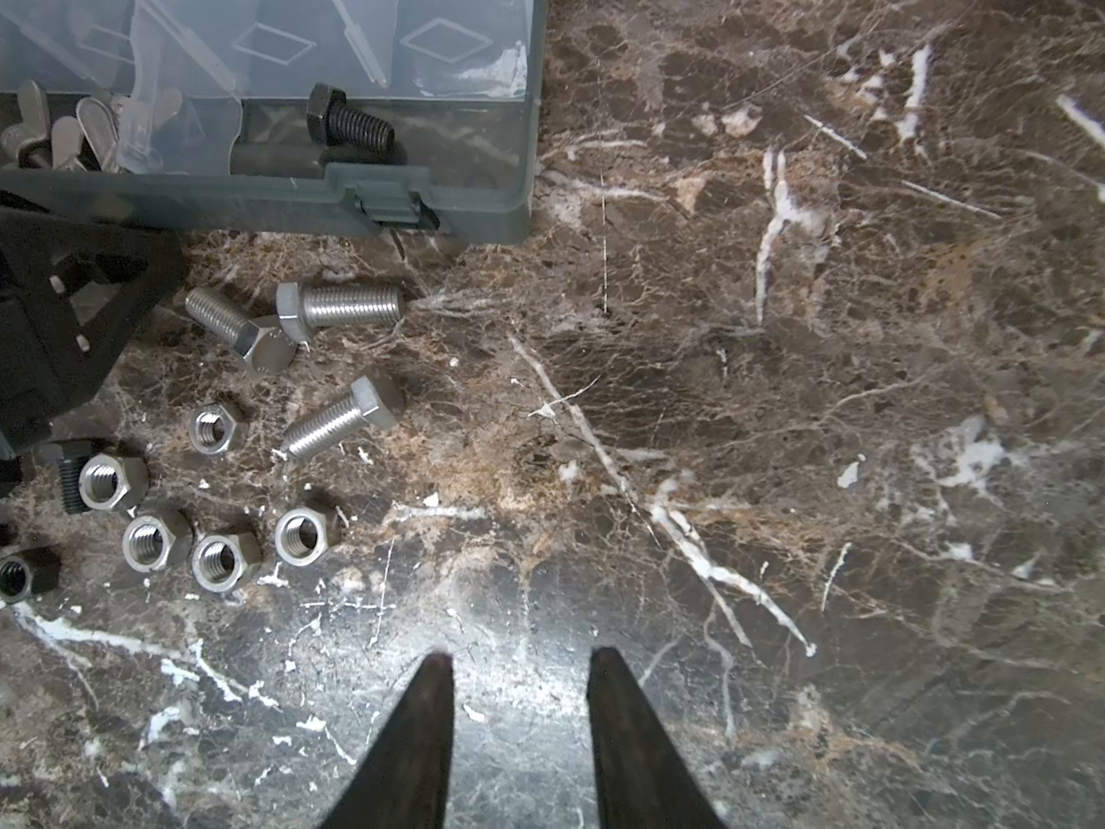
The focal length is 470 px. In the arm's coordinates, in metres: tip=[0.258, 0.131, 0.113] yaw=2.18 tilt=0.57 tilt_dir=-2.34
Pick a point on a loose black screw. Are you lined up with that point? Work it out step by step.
Loose black screw: at (69, 477)
Going straight down, the gripper lands at: (551, 564)
Gap right in the image ≈ -0.221 m
Gap up in the image ≈ 0.032 m
Image right, in the arm's axes = (cos(yaw), sin(yaw)) = (cos(2.18), sin(2.18)) = (-0.572, 0.820)
Image up, in the arm's axes = (-sin(yaw), cos(yaw)) = (-0.820, -0.572)
Move = gap right × image right + gap up × image up = -0.221 × (-0.572, 0.820) + 0.032 × (-0.820, -0.572) = (0.100, -0.200) m
Target = tip + move = (0.258, 0.131) + (0.100, -0.200) = (0.358, -0.069) m
Distance to move = √(0.100² + (-0.200)²) = 0.224 m
Lined up (within 0.02 m)? 0.224 ≥ 0.02, so no
